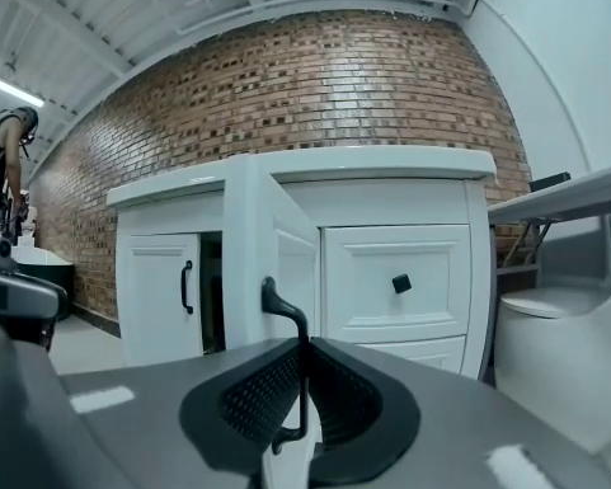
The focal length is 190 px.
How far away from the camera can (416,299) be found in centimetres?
31.1

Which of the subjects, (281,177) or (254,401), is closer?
(254,401)

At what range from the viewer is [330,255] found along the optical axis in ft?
1.109

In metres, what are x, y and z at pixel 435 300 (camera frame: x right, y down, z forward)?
(0.236, 0.102, 0.304)

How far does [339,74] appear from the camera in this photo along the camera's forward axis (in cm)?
82.7

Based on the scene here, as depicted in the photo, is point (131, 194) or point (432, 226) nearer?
point (432, 226)

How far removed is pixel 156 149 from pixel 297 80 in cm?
100.6

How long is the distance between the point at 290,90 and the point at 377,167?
3.034 ft

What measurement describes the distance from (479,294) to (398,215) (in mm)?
224

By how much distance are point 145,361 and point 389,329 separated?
2.199ft

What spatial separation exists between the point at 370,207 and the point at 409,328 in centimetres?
23.3

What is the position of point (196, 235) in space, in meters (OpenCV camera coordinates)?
(-0.247, -0.020, 0.401)

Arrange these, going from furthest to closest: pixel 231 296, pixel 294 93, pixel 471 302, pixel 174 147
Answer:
pixel 174 147 > pixel 294 93 > pixel 471 302 > pixel 231 296

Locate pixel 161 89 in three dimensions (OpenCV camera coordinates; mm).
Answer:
(-1164, -1261, 1083)

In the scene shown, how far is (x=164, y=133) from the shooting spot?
3.354ft

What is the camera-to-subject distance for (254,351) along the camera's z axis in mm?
84

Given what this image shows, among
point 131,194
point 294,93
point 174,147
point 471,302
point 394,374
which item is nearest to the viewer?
point 394,374

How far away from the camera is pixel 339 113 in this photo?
2.681ft

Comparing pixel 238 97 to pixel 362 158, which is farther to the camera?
pixel 238 97

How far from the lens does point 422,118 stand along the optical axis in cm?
73.5

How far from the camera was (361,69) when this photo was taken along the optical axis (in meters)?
0.806

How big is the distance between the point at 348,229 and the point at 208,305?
1.176 feet

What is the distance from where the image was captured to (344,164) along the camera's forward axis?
310 millimetres
